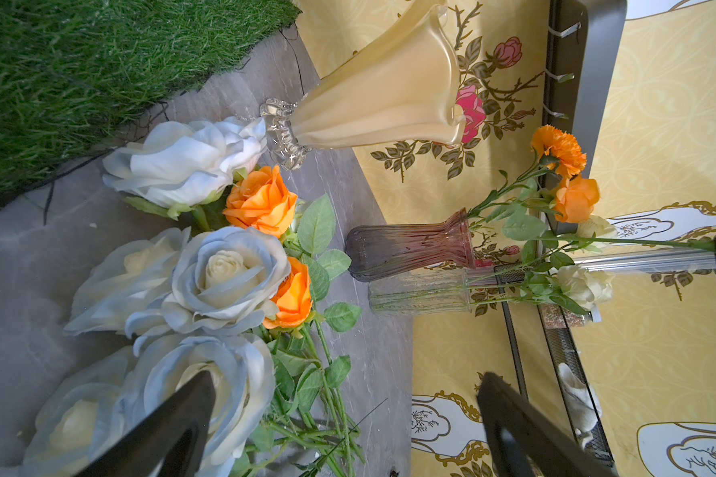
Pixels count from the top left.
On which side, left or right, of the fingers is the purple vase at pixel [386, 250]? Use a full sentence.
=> To reach the purple vase at pixel [386, 250], the hand has to go right.
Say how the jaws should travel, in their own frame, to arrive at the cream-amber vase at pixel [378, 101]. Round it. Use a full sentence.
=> In the end effector's own frame, reaching the cream-amber vase at pixel [378, 101] takes a move of 4 cm to the right, 8 cm up and 24 cm forward.
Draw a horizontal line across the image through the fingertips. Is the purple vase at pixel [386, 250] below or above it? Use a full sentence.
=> In the image, the purple vase at pixel [386, 250] is above the fingertips.
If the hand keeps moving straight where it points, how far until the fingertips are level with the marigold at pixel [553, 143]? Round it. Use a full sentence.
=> In the pointing direction, the distance still to close between the jaws and the marigold at pixel [553, 143] is 30 cm.
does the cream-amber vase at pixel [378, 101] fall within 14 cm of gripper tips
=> nope
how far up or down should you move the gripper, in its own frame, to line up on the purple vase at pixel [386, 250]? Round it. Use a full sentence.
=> For the arm to point straight at the purple vase at pixel [386, 250], its up/down shift in the tool frame is 15 cm down.
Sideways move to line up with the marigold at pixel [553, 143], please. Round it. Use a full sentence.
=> The side-to-side move that centers the gripper on the marigold at pixel [553, 143] is 27 cm to the right.
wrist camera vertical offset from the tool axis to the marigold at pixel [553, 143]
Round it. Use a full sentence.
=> The up/down offset of the marigold at pixel [553, 143] from the tool axis, in the gripper frame, is 3 cm up.
